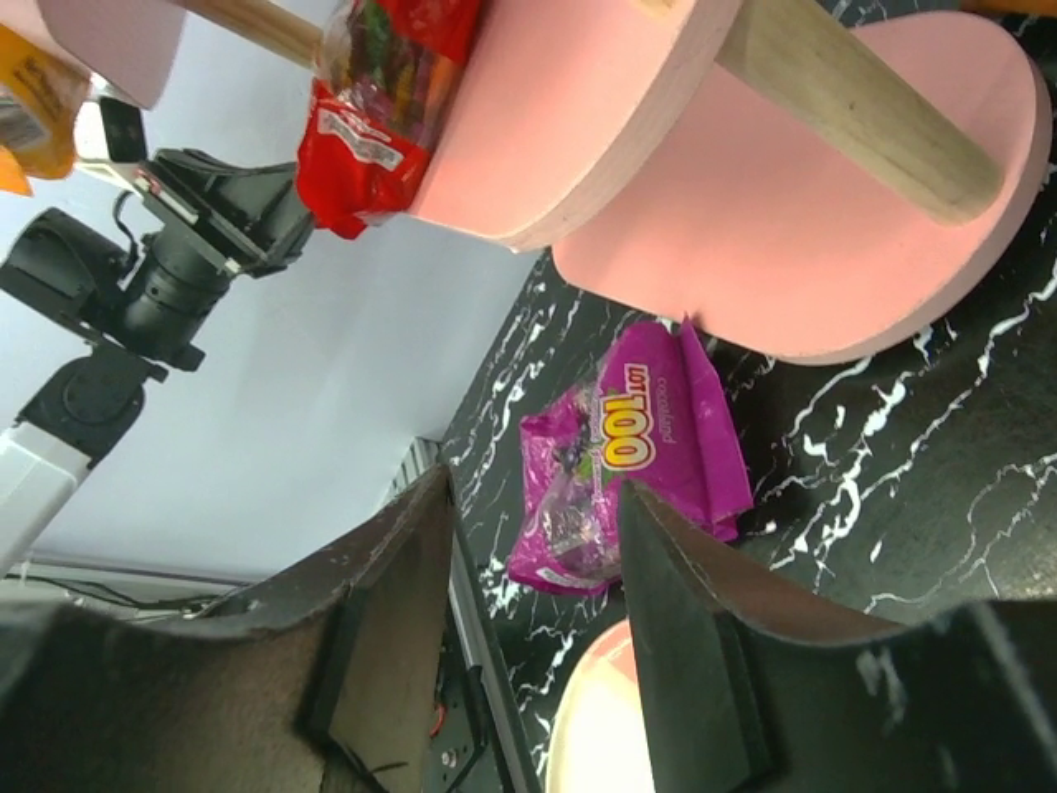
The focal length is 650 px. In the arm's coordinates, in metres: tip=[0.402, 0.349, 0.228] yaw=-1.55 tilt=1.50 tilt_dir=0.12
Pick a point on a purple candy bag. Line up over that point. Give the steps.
Purple candy bag: at (651, 422)
Where the gripper would land: (979, 618)
Gap right in the picture ≈ -0.103 m
Gap up in the picture ≈ 0.122 m
Picture right, in the arm's axes = (cos(yaw), sin(yaw)) = (cos(-1.55), sin(-1.55)) = (0.021, -1.000)
Picture up, in the arm's axes = (-sin(yaw), cos(yaw)) = (1.000, 0.021)
Move = gap right × picture right + gap up × picture up = -0.103 × (0.021, -1.000) + 0.122 × (1.000, 0.021) = (0.120, 0.106) m
New position = tip + move = (0.402, 0.349) + (0.120, 0.106) = (0.522, 0.455) m
Distance to move = √(0.120² + 0.106²) = 0.160 m
Lined up already (within 0.02 m)? 0.160 ≥ 0.02, so no
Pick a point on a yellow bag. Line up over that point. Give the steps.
Yellow bag: at (42, 90)
Where the gripper would land: (979, 618)
Gap right in the picture ≈ -0.107 m
Gap up in the picture ≈ 0.167 m
Picture right, in the arm's axes = (cos(yaw), sin(yaw)) = (cos(-1.55), sin(-1.55)) = (0.021, -1.000)
Picture up, in the arm's axes = (-sin(yaw), cos(yaw)) = (1.000, 0.021)
Move = gap right × picture right + gap up × picture up = -0.107 × (0.021, -1.000) + 0.167 × (1.000, 0.021) = (0.165, 0.111) m
New position = tip + move = (0.402, 0.349) + (0.165, 0.111) = (0.567, 0.460) m
Distance to move = √(0.165² + 0.111²) = 0.199 m
Lined up already (within 0.02 m)? 0.199 ≥ 0.02, so no
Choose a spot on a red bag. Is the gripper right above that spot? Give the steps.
Red bag: at (390, 61)
Where the gripper would land: (979, 618)
Gap right in the picture ≈ -0.075 m
Gap up in the picture ≈ 0.258 m
Picture right, in the arm's axes = (cos(yaw), sin(yaw)) = (cos(-1.55), sin(-1.55)) = (0.021, -1.000)
Picture up, in the arm's axes = (-sin(yaw), cos(yaw)) = (1.000, 0.021)
Move = gap right × picture right + gap up × picture up = -0.075 × (0.021, -1.000) + 0.258 × (1.000, 0.021) = (0.256, 0.080) m
New position = tip + move = (0.402, 0.349) + (0.256, 0.080) = (0.658, 0.429) m
Distance to move = √(0.256² + 0.080²) = 0.268 m
Lined up (within 0.02 m)? 0.268 ≥ 0.02, so no
